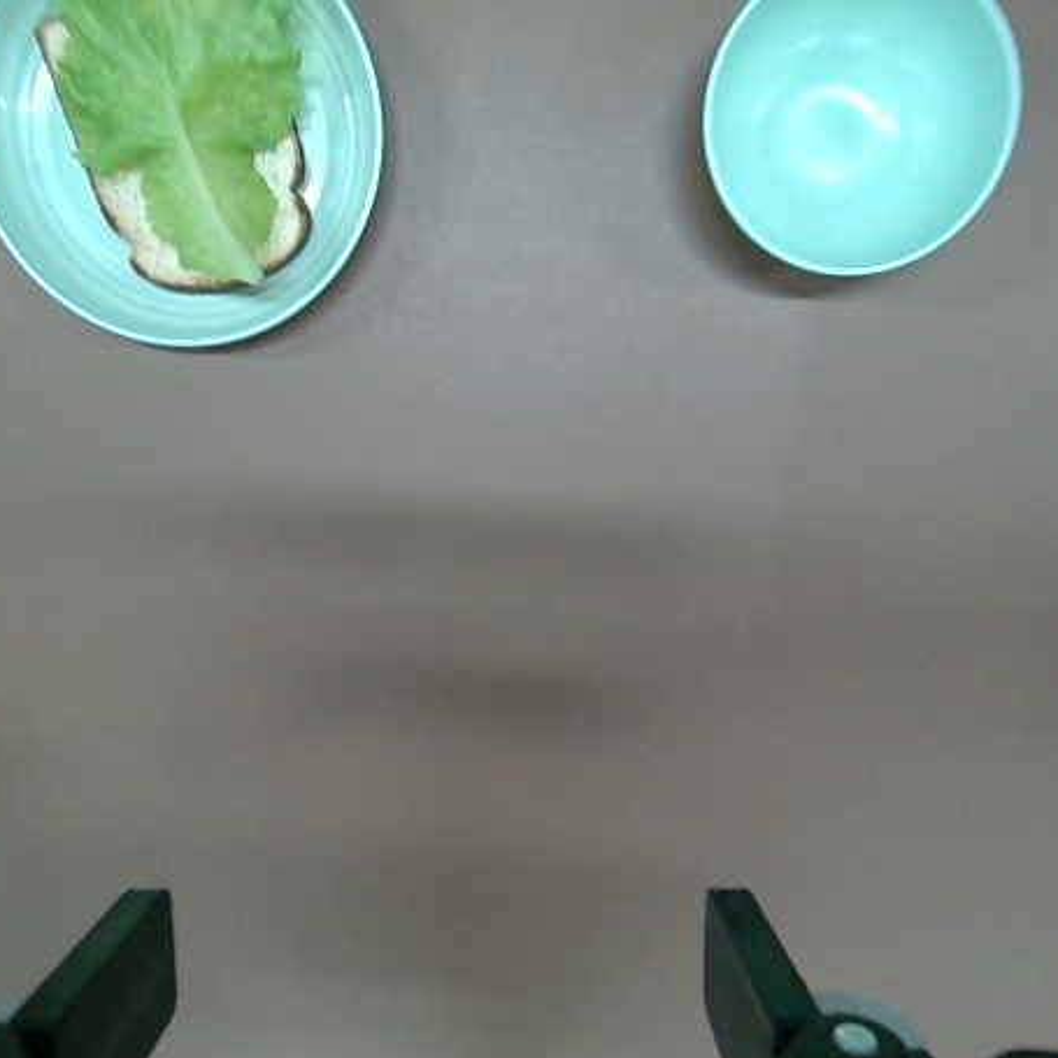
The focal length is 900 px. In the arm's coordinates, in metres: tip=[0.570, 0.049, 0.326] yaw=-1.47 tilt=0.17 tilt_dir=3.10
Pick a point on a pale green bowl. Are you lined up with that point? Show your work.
Pale green bowl: pixel (859, 117)
Going straight down, the gripper lands at: (493, 526)
Gap right in the image ≈ 0.177 m
Gap up in the image ≈ 0.197 m
Image right, in the arm's axes = (cos(yaw), sin(yaw)) = (cos(-1.47), sin(-1.47)) = (0.101, -0.995)
Image up, in the arm's axes = (-sin(yaw), cos(yaw)) = (0.995, 0.101)
Move = gap right · image right + gap up · image up = 0.177 · (0.101, -0.995) + 0.197 · (0.995, 0.101) = (0.214, -0.156) m
Goal = tip + move = (0.570, 0.049) + (0.214, -0.156) = (0.784, -0.107) m
Length of the move = √(0.214² + (-0.156)²) = 0.265 m
Lined up (within 0.02 m)? 0.265 ≥ 0.02, so no
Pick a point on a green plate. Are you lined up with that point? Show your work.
Green plate: pixel (33, 187)
Going straight down, the gripper lands at: (493, 526)
Gap right in the image ≈ -0.222 m
Gap up in the image ≈ 0.174 m
Image right, in the arm's axes = (cos(yaw), sin(yaw)) = (cos(-1.47), sin(-1.47)) = (0.101, -0.995)
Image up, in the arm's axes = (-sin(yaw), cos(yaw)) = (0.995, 0.101)
Move = gap right · image right + gap up · image up = -0.222 · (0.101, -0.995) + 0.174 · (0.995, 0.101) = (0.151, 0.238) m
Goal = tip + move = (0.570, 0.049) + (0.151, 0.238) = (0.721, 0.287) m
Length of the move = √(0.151² + 0.238²) = 0.282 m
Lined up (within 0.02 m)? 0.282 ≥ 0.02, so no
